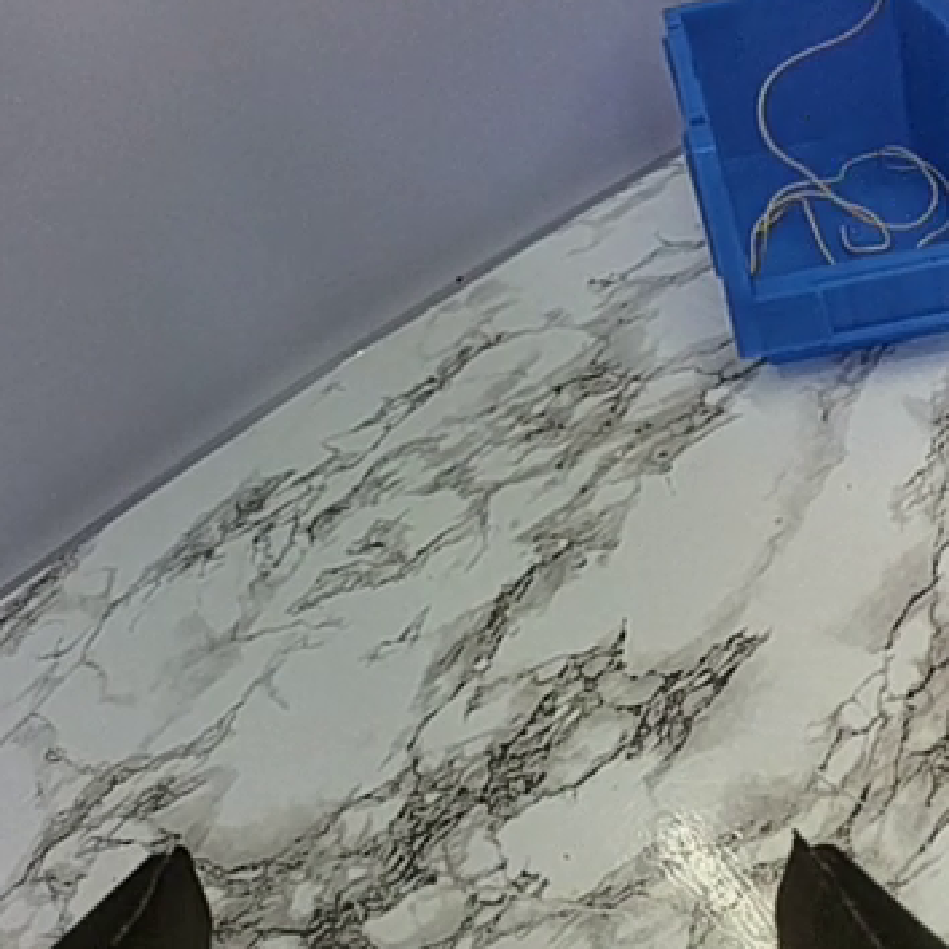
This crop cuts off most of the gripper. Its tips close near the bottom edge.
left/right shift for the bin located at (896, 298) (inches; positive means left): -7.1
tool tip to the bin located at (896, 298) along axis (inches): 11.6
